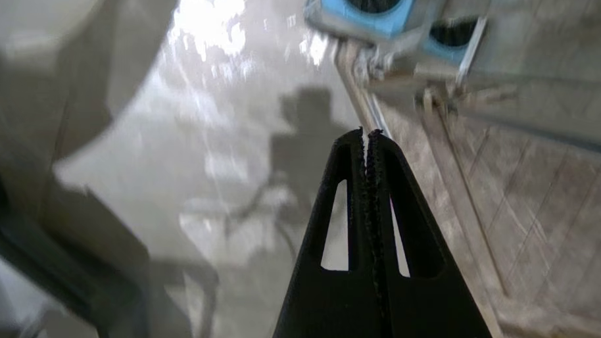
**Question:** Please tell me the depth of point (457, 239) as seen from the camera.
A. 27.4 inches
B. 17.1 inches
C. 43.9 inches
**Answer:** A

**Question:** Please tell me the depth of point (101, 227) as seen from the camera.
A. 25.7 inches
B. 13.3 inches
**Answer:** A

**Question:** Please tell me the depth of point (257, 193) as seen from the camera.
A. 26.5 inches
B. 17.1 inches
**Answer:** A

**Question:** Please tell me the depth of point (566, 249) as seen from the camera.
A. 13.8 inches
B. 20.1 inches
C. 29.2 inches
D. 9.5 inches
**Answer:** C

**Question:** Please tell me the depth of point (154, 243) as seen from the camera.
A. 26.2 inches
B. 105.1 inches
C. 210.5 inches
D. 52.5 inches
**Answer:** A

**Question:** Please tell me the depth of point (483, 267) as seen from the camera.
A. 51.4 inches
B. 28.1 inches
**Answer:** B

